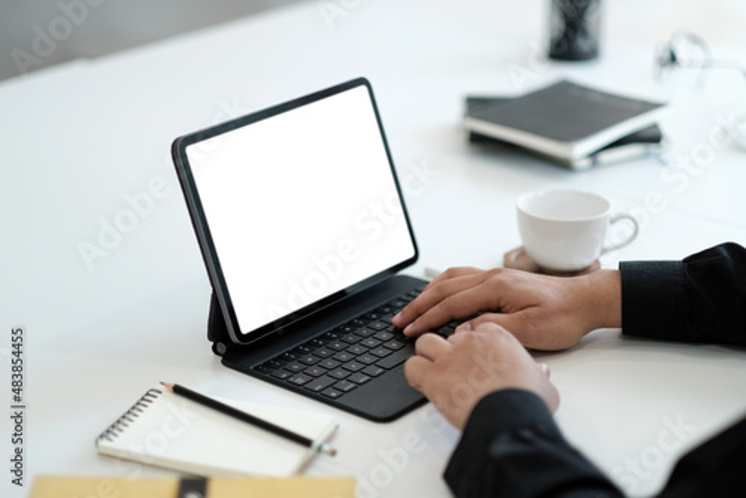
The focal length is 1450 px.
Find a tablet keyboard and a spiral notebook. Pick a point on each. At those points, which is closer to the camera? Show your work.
Tablet keyboard: at (348, 352), depth ≈ 113.8 cm
Spiral notebook: at (212, 437), depth ≈ 102.6 cm
Depths: 102.6 < 113.8
Closer to the camera: spiral notebook
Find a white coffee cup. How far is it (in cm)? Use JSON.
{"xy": [567, 227], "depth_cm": 121.9}
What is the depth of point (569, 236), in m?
1.223
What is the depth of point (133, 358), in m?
1.166
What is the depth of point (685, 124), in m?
1.628
